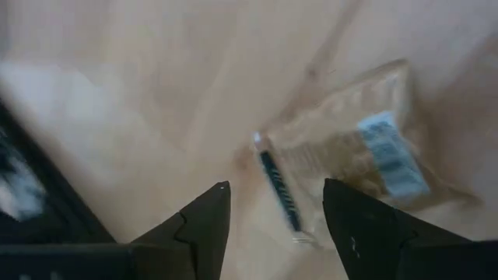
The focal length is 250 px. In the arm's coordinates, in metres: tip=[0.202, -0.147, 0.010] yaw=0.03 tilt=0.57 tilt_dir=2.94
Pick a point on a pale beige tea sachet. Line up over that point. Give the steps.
Pale beige tea sachet: at (351, 159)
Where the gripper would land: (293, 172)
Gap right in the image ≈ 0.026 m
Gap up in the image ≈ 0.011 m
Image right, in the arm's axes = (cos(yaw), sin(yaw)) = (cos(0.03), sin(0.03)) = (1.000, 0.030)
Image up, in the arm's axes = (-sin(yaw), cos(yaw)) = (-0.030, 1.000)
Move = gap right * image right + gap up * image up = 0.026 * (1.000, 0.030) + 0.011 * (-0.030, 1.000) = (0.026, 0.012) m
New position = tip + move = (0.202, -0.147) + (0.026, 0.012) = (0.228, -0.135) m
Length of the move = sqrt(0.026^2 + 0.012^2) = 0.029 m
Lined up already (within 0.02 m)? 0.029 >= 0.02, so no
